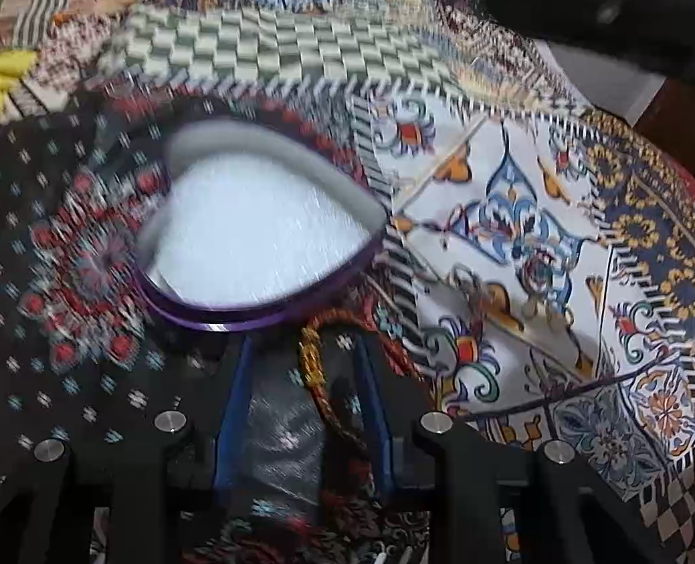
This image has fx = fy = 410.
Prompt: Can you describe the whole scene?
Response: A heart-shaped container with a purple edge and a white interior sits on a cloth printed with a patchwork of florals, checks and stripes. A reddish-brown cord-like band with a gold-coloured section lies just in front of it, between the dark jaws of a gripper. The view is slightly blurred, and a dark object hangs over the top right.

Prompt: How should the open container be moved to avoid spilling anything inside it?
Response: Keep it level and move slowly.

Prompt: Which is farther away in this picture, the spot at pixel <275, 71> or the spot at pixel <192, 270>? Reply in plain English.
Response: The more distant is the spot at pixel <275, 71>.

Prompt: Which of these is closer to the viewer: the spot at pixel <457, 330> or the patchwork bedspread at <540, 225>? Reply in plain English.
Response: The spot at pixel <457, 330> is nearer.

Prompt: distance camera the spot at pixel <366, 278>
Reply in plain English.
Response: I'd estimate 7.3 in.

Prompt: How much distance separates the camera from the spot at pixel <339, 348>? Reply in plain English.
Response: It's roughly 6.3 in from the lens.

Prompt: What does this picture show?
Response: A gripper's two blue-lined jaws reach over a colourful patchwork-patterned cloth, near a cord-like band and an open heart-shaped container.

